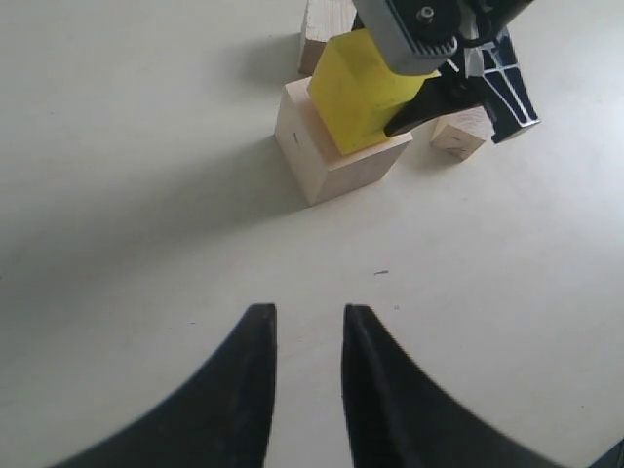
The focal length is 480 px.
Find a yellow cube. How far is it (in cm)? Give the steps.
Position in the image: (356, 93)
Edge pixels: (317, 65), (390, 117)
Apparent size = sqrt((390 - 317)^2 + (117 - 65)^2) = 90 px
Actual size ≈ 6.1 cm
Depth = focal length * actual size / apparent size = 480 * 6.1 / 90 = 32.5 cm
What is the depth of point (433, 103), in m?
0.299
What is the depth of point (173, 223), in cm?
40.5
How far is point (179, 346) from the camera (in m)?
0.372
